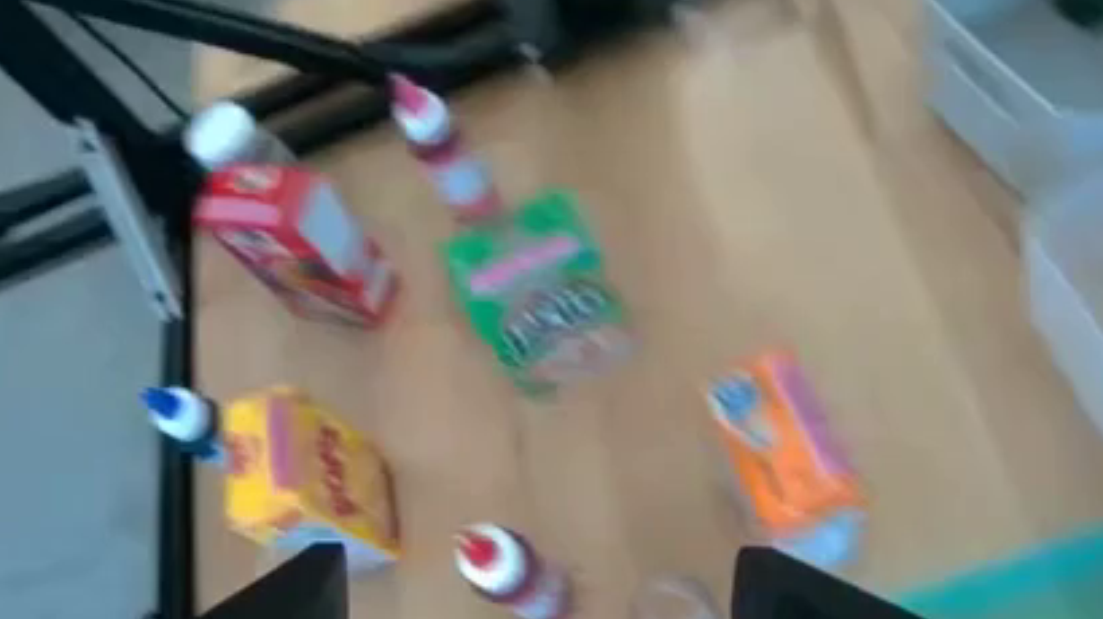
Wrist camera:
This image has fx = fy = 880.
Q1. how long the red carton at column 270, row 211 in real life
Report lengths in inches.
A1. 5.2 inches

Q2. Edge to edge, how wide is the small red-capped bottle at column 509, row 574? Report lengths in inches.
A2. 1.2 inches

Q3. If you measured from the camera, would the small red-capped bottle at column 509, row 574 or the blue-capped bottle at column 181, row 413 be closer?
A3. the small red-capped bottle

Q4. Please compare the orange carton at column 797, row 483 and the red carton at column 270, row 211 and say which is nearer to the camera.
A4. the orange carton

